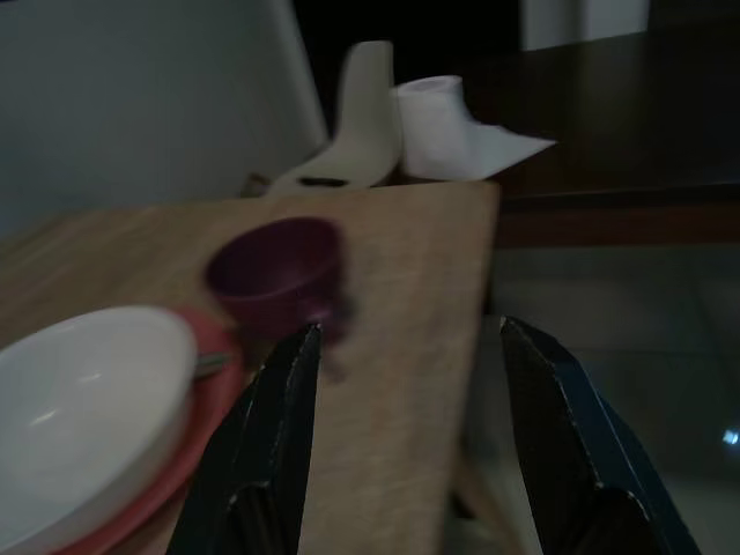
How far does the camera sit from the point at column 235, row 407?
~7.6 centimetres.
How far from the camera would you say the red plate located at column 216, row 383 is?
~27.9 centimetres.
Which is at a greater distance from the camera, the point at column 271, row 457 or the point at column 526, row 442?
The point at column 526, row 442.
